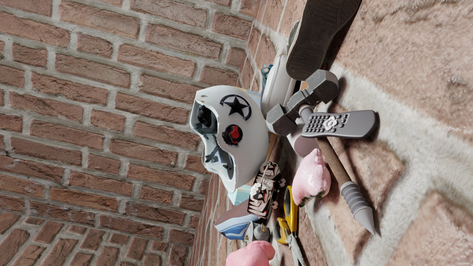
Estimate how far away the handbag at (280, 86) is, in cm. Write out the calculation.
Opposite edges: (280, 54), (265, 118)
Real size ≈ 18.1 cm
Apparent size = √((280 − 265)² + (118 − 54)²) = 66 px
Focal length ≈ 340 px
Distance from the camera = focal length × real size ÷ apparent size = 340 × 18.1 ÷ 66 = 93.2 cm
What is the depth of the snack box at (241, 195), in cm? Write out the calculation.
Opposite edges: (228, 198), (251, 186)
Real size ≈ 8.3 cm
Apparent size = √((251 − 228)² + (198 − 186)²) = 26 px
Distance from the camera = focal length × real size ÷ apparent size = 340 × 8.3 ÷ 26 = 108.5 cm
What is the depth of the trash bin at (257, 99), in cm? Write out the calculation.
Opposite edges: (241, 88), (268, 160)
Real size ≈ 25.3 cm
Apparent size = √((268 − 241)² + (160 − 88)²) = 77 px
Distance from the camera = focal length × real size ÷ apparent size = 340 × 25.3 ÷ 77 = 111.7 cm
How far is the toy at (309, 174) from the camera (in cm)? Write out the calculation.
Opposite edges: (319, 149), (298, 206)
Real size ≈ 10.3 cm
Apparent size = √((319 − 298)² + (206 − 149)²) = 61 px
Distance from the camera = focal length × real size ÷ apparent size = 340 × 10.3 ÷ 61 = 57.4 cm
